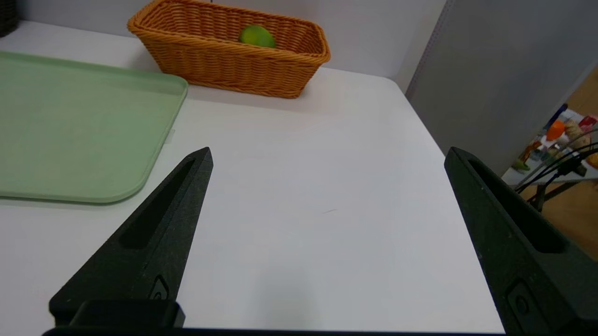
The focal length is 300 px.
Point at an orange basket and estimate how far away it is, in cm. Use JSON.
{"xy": [233, 70], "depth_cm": 46.3}
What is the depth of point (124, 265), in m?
0.067
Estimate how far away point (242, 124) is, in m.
0.427
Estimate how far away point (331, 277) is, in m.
0.271
